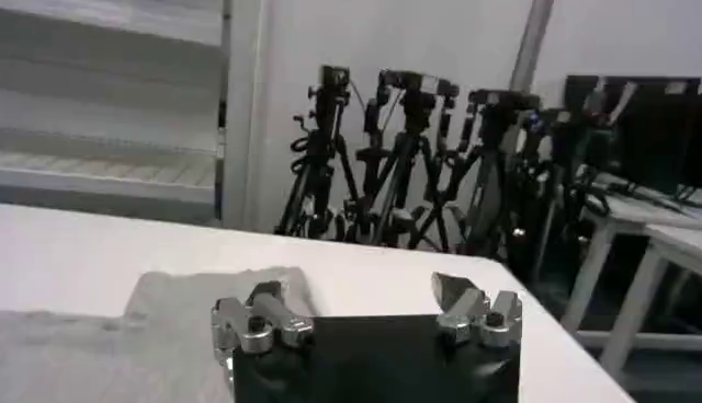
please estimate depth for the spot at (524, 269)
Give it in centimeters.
In this image, the depth of the spot at (524, 269) is roughly 119.3cm.
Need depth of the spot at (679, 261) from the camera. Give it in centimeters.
The distance from the camera to the spot at (679, 261) is 90.0cm.
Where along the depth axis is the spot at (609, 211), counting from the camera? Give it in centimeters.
Seen from the camera, the spot at (609, 211) lies at a depth of 103.5cm.
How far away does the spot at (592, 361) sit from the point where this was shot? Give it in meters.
The spot at (592, 361) has a depth from the camera of 0.364m.
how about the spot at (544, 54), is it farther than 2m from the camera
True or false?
False.
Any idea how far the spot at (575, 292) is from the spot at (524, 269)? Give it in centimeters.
The segment joining the spot at (575, 292) and the spot at (524, 269) has a length of 20.7cm.
